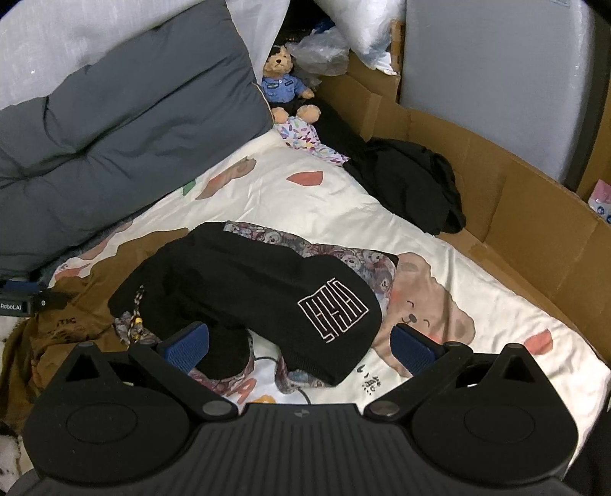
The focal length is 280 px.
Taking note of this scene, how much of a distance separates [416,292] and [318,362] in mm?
210

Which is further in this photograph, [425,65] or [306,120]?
[306,120]

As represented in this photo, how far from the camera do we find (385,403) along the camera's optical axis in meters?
0.058

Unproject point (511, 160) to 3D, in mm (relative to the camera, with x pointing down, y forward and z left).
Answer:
(-195, 419, -408)

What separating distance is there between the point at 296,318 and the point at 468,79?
0.613 metres

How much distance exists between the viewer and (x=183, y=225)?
59.9 cm

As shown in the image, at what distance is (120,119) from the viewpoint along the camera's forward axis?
0.471 metres

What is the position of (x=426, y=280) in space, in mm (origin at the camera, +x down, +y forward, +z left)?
(37, 468, -217)

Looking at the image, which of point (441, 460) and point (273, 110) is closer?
point (441, 460)

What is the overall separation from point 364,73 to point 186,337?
2.513ft

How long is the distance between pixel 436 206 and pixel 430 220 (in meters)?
0.035

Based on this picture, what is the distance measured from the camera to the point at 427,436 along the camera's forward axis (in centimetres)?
4.5

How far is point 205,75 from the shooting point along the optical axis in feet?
1.768

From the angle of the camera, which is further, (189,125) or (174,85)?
(189,125)

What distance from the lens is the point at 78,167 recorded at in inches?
18.71

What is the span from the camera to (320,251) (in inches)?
19.76

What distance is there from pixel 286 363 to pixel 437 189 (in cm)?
48.0

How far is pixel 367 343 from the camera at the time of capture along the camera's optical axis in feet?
1.297

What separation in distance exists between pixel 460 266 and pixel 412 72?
496 mm

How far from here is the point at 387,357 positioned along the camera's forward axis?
0.379 meters

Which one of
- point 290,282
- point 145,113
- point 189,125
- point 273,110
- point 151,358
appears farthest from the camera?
point 273,110

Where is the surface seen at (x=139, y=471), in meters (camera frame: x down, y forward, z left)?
(0.037, 0.032, 0.029)

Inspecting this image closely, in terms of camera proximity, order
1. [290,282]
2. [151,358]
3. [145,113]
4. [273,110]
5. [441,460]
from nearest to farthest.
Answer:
[441,460] → [151,358] → [290,282] → [145,113] → [273,110]
